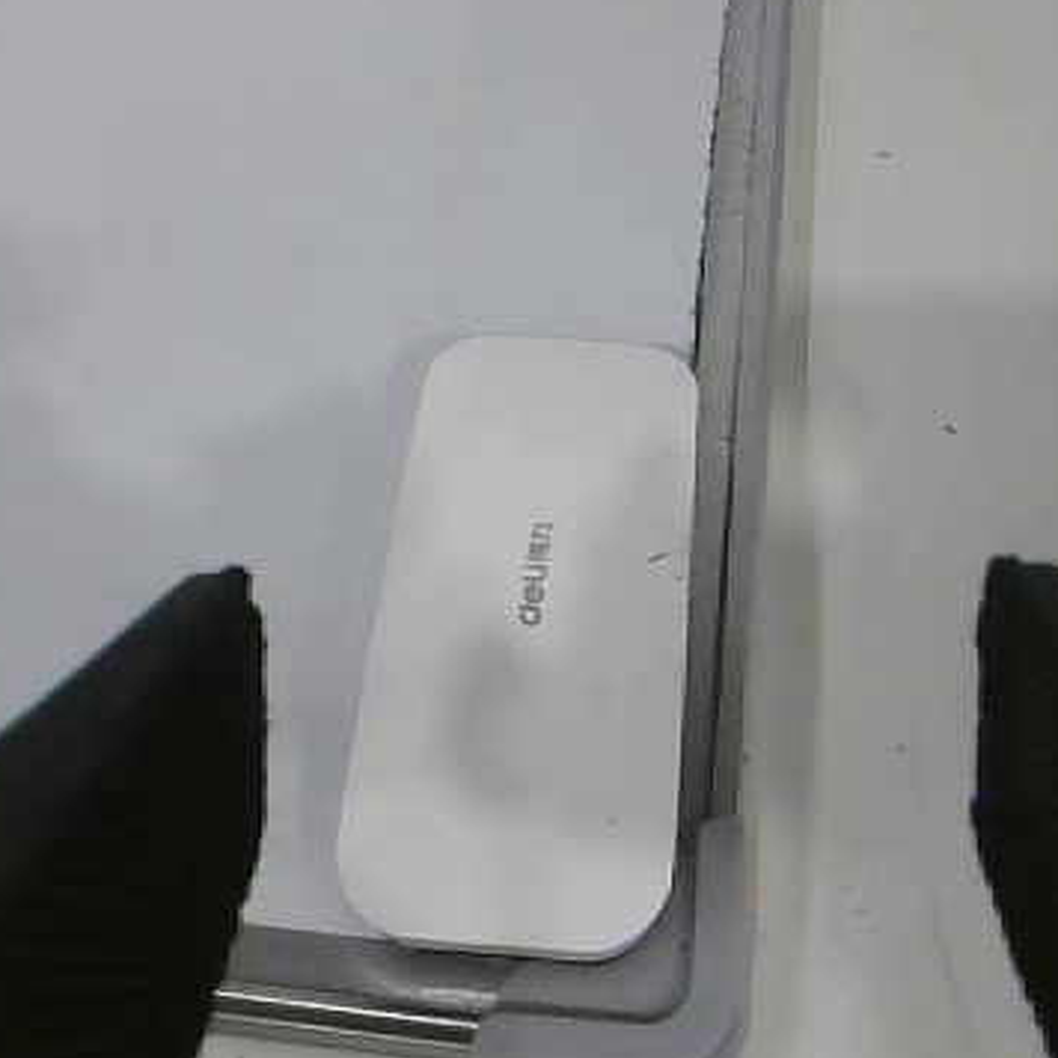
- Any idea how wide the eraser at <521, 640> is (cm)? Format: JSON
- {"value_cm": 6}
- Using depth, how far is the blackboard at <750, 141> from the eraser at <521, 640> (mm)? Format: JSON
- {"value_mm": 181}
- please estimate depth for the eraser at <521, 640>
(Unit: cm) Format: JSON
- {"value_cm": 28}
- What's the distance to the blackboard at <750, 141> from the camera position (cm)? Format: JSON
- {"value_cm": 41}
